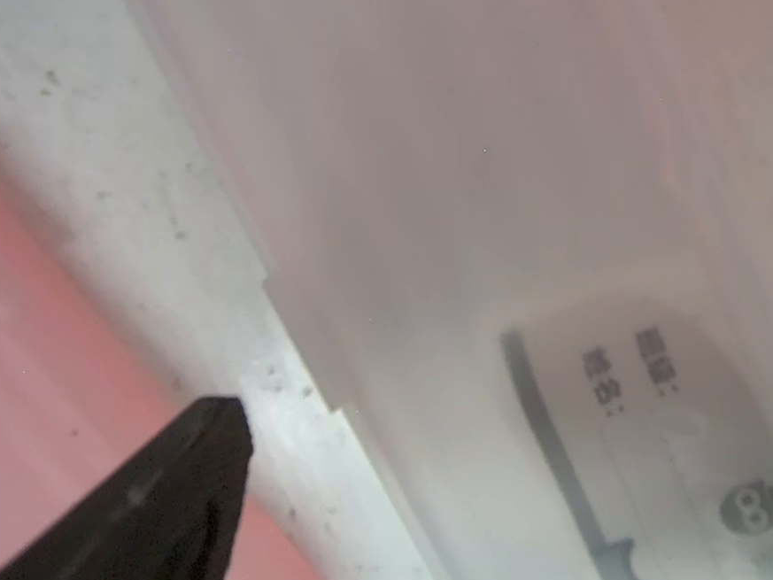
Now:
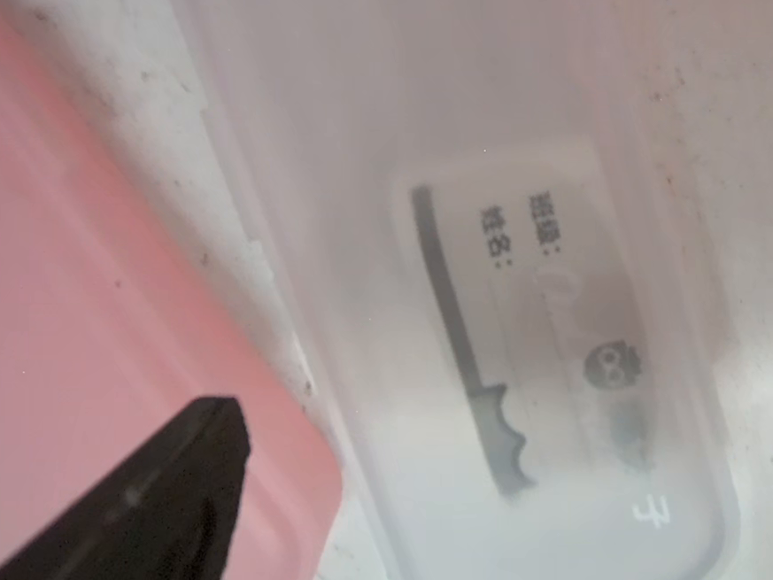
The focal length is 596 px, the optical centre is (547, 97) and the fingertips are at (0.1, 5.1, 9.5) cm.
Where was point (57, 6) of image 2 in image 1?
[4, 126]
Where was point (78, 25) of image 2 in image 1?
[27, 144]
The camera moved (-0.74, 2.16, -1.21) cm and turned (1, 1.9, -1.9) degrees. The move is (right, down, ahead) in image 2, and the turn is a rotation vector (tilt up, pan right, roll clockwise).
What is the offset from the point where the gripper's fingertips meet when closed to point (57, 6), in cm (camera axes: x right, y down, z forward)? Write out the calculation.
In image 1: (4, 126)
Lens distortion: small
Without the rotation = (4, 126) rotated by (-1, -1.9, 1.9) degrees = (-35, 119)
Shift in y = 119 − 6 = 113 px
Pixels from centre = 119 − 97 = 22 px
Depth = (focal length × move down − pixels from centre × move ahead) / shift = (596 × 2.16 − 22 × (-1.21)) / 113 = (1287.36 − (-26.62)) / 113 = 1313.98 / 113 = 11.6 cm
Right of the camera = (x − centre x) × depth / focal length = (57 − 547) × 11.6 / 596 = -9.5 cm
Down from the camera = (y − centre y) × depth / focal length = (6 − 97) × 11.6 / 596 = -1.8 cm
Offset = (right, down, depth) − fingertips = (-9.5, -1.8, 11.6) − (0.1, 5.1, 9.5) = (-9.6, -6.9, 2.1) cm
Between the fingers? no
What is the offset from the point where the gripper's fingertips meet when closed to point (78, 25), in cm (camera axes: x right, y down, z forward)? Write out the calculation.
In image 1: (27, 144)
Lens distortion: small
Without the rotation = (27, 144) rotated by (-1, -1.9, 1.9) degrees = (-11, 138)
Shift in y = 138 − 25 = 113 px
Pixels from centre = 138 − 97 = 41 px
Depth = (focal length × move down − pixels from centre × move ahead) / shift = (596 × 2.16 − 41 × (-1.21)) / 113 = (1287.36 − (-49.61)) / 113 = 1336.97 / 113 = 11.8 cm
Right of the camera = (x − centre x) × depth / focal length = (78 − 547) × 11.8 / 596 = -9.3 cm
Down from the camera = (y − centre y) × depth / focal length = (25 − 97) × 11.8 / 596 = -1.4 cm
Offset = (right, down, depth) − fingertips = (-9.3, -1.4, 11.8) − (0.1, 5.1, 9.5) = (-9.4, -6.5, 2.3) cm
Between the fingers? no
